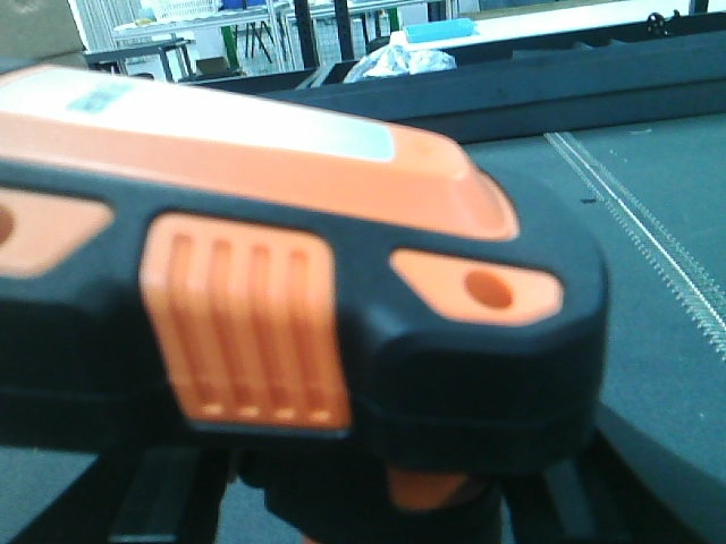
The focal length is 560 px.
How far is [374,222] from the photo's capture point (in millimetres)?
71

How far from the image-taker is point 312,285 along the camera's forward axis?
0.210ft

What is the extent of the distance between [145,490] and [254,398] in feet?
0.107

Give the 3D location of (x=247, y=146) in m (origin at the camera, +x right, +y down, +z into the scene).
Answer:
(-0.016, -0.015, 0.076)

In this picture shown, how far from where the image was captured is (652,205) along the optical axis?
1.606 ft

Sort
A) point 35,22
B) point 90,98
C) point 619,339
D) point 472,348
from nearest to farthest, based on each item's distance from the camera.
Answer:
1. point 472,348
2. point 90,98
3. point 619,339
4. point 35,22

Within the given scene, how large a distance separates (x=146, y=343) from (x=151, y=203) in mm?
16

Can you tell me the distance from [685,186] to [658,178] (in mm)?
29

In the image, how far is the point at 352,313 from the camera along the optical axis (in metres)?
0.063

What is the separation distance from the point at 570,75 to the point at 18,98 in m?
0.681

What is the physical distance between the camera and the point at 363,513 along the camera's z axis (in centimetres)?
9.7

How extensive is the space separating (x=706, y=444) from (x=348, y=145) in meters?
0.260

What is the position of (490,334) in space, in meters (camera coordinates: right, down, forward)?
(0.014, 0.008, 0.061)

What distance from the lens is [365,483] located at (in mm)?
94

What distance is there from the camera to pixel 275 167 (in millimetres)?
75

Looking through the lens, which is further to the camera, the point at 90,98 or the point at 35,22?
the point at 35,22

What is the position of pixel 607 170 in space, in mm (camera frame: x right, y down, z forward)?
(246, -88, 575)

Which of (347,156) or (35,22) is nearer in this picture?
(347,156)

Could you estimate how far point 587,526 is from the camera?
8.0 centimetres

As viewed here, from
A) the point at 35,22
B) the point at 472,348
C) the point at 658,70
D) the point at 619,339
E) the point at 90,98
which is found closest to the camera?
the point at 472,348

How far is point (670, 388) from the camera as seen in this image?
0.976 feet

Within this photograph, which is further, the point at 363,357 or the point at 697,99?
the point at 697,99

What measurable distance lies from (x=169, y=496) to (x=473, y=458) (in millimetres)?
48
